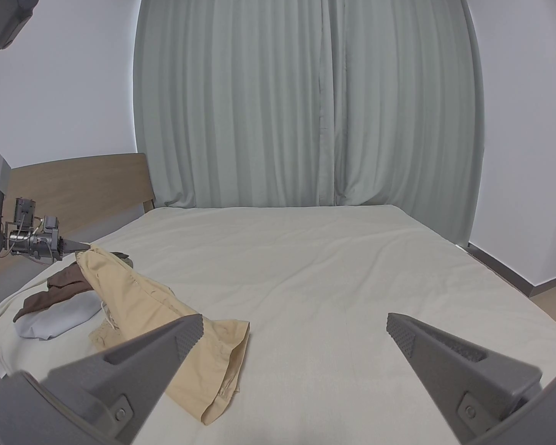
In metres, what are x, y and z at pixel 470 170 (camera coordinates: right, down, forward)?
(1.523, -0.409, 1.121)

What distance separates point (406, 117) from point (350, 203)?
2.489 feet

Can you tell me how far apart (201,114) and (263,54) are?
0.619 metres

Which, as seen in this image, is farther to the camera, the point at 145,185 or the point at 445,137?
the point at 145,185

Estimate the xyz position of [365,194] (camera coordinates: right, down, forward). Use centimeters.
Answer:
(63.8, -20.5, 135.8)

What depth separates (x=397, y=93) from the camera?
1077 millimetres

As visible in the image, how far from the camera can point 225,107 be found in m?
1.283

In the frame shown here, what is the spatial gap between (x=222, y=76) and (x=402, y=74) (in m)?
1.286

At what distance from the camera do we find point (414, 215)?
4.461 feet

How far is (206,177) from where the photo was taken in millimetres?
1499

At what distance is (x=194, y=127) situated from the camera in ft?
4.402

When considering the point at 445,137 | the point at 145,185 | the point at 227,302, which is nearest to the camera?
the point at 227,302

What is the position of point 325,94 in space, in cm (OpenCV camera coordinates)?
(30.4, -85.1, 115.0)

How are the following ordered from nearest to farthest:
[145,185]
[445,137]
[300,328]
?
1. [300,328]
2. [445,137]
3. [145,185]

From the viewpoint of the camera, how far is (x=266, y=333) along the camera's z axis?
16.39 inches

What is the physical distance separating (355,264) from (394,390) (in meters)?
0.440

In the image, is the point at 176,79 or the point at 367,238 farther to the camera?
the point at 176,79

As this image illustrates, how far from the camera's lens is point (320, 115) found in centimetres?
122.5

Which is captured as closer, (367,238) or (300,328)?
(300,328)

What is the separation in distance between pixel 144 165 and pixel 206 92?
0.754 meters

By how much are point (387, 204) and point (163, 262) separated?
58.35 inches

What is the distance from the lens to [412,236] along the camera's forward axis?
0.838m

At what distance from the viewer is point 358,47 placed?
3.297 ft
